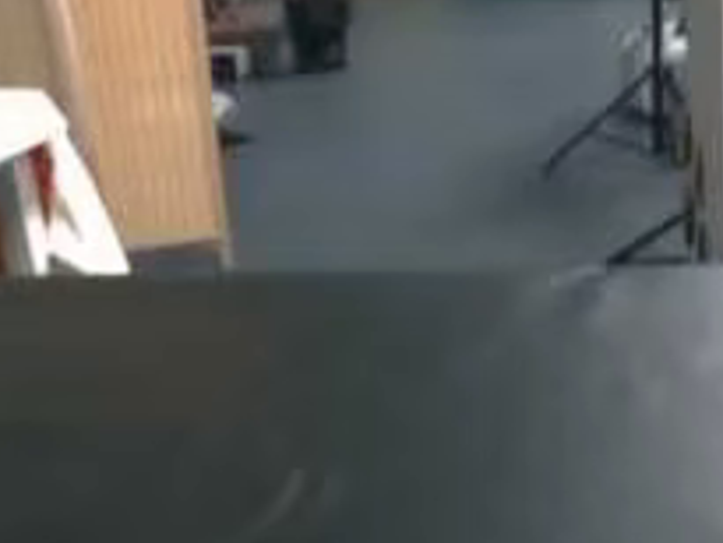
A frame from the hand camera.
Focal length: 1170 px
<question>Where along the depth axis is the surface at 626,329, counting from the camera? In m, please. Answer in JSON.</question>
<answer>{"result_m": 0.562}</answer>
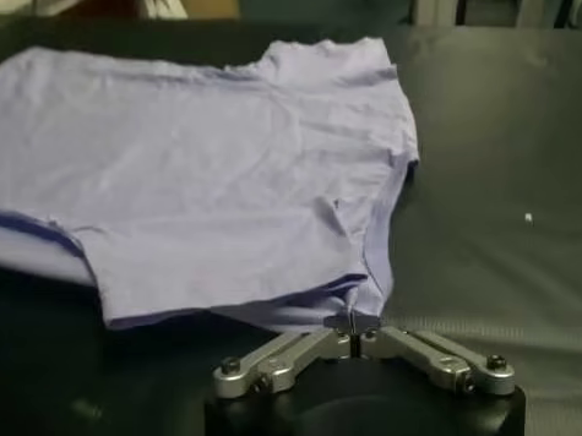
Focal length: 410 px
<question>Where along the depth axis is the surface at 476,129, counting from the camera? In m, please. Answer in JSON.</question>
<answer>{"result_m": 0.348}</answer>
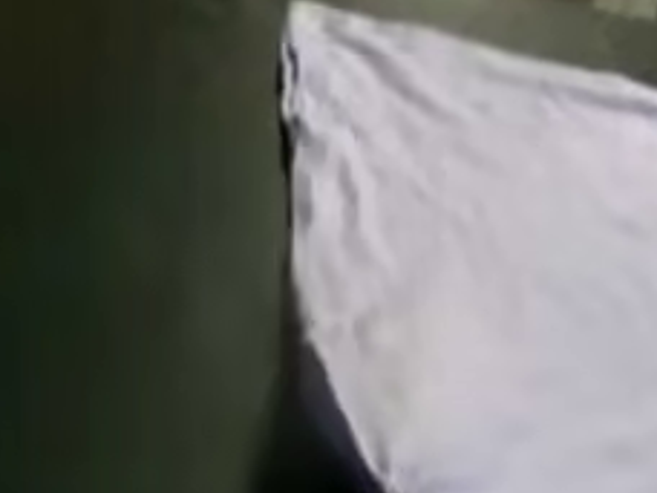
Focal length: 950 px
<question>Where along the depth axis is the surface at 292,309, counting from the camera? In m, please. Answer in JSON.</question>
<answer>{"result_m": 0.297}</answer>
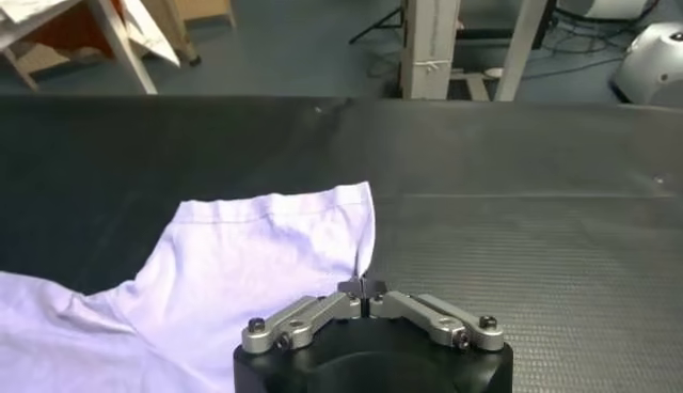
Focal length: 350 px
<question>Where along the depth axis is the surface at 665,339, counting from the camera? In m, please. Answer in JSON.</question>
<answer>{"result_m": 0.266}</answer>
